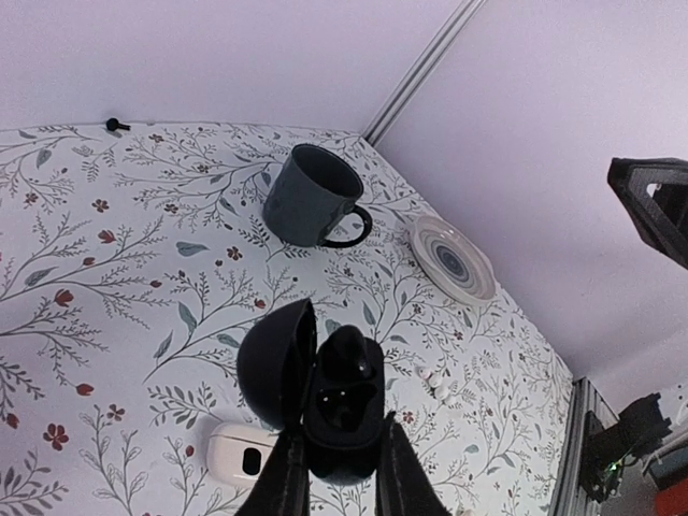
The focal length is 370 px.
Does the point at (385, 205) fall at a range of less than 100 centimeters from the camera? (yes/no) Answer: Yes
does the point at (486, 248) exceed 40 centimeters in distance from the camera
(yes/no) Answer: Yes
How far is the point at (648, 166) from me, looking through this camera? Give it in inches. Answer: 6.2 inches
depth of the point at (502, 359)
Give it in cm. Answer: 50.1 centimeters
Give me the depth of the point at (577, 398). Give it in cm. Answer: 59.2 centimeters
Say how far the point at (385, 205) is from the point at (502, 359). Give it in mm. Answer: 315 millimeters
